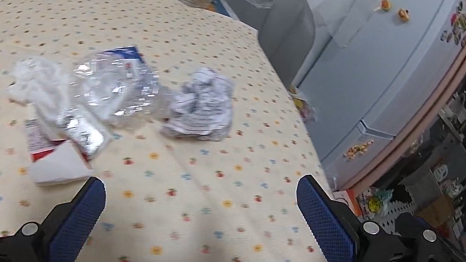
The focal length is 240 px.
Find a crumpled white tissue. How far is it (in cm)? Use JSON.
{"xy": [34, 80], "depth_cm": 17.9}
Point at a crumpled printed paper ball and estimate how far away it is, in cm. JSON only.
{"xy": [202, 107], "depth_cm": 21.5}
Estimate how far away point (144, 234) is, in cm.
15.9
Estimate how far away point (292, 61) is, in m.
1.050
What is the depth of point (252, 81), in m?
0.401
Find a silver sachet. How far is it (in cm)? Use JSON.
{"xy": [85, 132], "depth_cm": 18.6}
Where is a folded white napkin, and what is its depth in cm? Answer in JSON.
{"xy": [59, 170], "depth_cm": 14.4}
